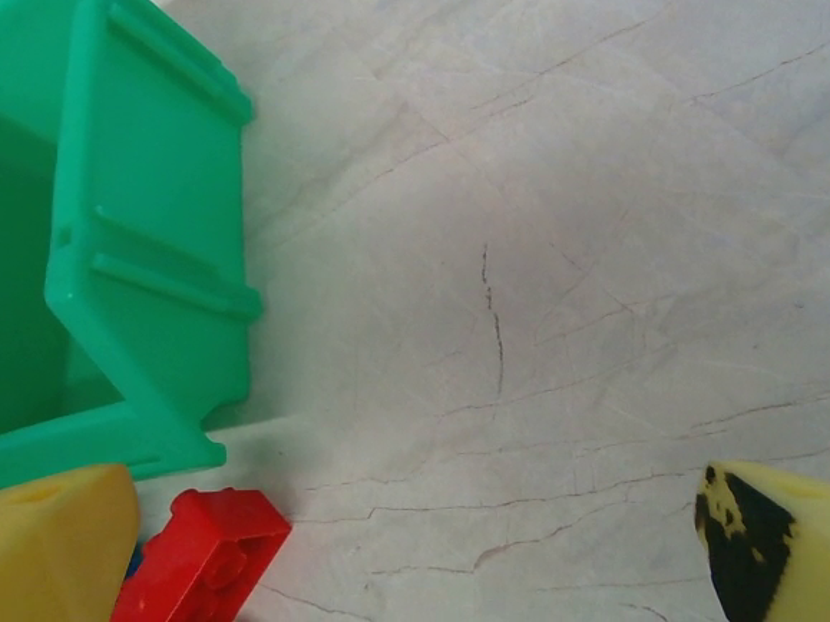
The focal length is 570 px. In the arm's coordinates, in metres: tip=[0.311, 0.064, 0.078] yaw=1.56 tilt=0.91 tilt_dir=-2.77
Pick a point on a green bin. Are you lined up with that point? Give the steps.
Green bin: pixel (105, 307)
Where the gripper would land if it went straight down: (525, 491)
Gap right in the picture ≈ -0.085 m
Gap up in the picture ≈ 0.045 m
Picture right, in the arm's axes = (cos(yaw), sin(yaw)) = (cos(1.56), sin(1.56)) = (0.011, 1.000)
Picture up, in the arm's axes = (-sin(yaw), cos(yaw)) = (-1.000, 0.011)
Move = gap right × picture right + gap up × picture up = -0.085 × (0.011, 1.000) + 0.045 × (-1.000, 0.011) = (-0.046, -0.085) m
New position = tip + move = (0.311, 0.064) + (-0.046, -0.085) = (0.265, -0.021) m
Length of the move = √((-0.046)² + (-0.085)²) = 0.097 m
Lined up (within 0.02 m)? 0.097 ≥ 0.02, so no
